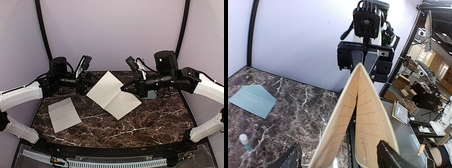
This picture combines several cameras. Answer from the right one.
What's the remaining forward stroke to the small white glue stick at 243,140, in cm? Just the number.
9.1

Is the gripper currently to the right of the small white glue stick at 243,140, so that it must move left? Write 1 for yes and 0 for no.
1

